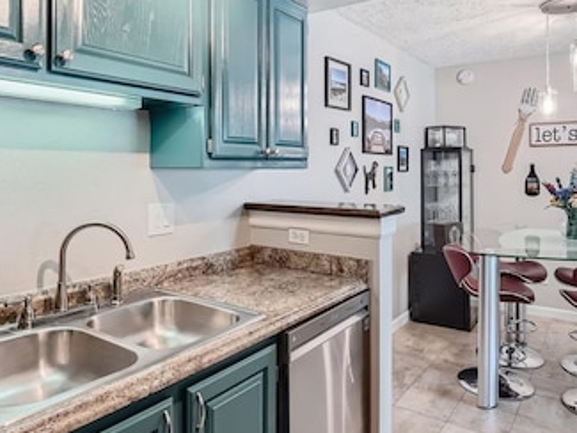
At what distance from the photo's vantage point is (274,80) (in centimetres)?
212

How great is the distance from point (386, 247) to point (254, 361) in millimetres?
848

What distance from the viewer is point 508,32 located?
3.61 metres

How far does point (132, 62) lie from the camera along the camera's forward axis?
4.89 ft

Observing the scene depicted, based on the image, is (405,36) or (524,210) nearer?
(405,36)

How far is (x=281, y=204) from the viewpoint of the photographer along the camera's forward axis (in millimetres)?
2369

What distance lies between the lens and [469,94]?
4.70m

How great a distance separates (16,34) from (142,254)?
1.00m

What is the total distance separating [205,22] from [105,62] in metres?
0.51

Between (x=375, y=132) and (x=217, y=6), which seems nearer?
(x=217, y=6)

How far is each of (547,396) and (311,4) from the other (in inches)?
108

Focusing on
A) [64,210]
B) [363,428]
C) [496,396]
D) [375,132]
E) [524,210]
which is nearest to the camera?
[64,210]

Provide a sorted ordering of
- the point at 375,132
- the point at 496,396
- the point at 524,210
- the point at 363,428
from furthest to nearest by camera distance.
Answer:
the point at 524,210 > the point at 375,132 > the point at 496,396 > the point at 363,428

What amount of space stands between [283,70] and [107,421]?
1.63 meters

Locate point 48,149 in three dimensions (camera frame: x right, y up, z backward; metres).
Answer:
(-0.83, 0.23, -1.60)

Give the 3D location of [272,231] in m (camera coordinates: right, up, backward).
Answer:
(-0.08, -0.07, -2.38)

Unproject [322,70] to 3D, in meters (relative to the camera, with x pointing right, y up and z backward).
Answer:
(0.23, 1.00, -3.09)

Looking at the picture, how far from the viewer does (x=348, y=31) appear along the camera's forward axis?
3377mm

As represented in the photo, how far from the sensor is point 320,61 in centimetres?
308

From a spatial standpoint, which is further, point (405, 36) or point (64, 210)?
point (405, 36)

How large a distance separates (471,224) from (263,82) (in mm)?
3376

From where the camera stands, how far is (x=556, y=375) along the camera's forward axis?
334cm

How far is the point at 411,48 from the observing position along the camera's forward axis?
4.13 metres
